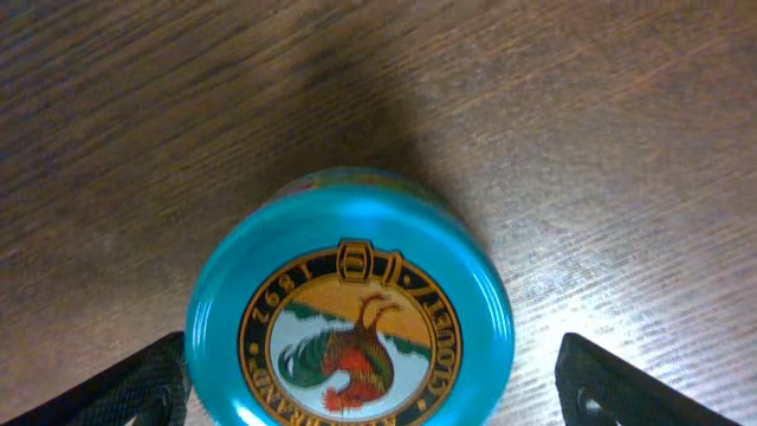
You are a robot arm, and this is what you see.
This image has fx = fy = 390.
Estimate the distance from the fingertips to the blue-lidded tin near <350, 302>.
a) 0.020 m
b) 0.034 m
a
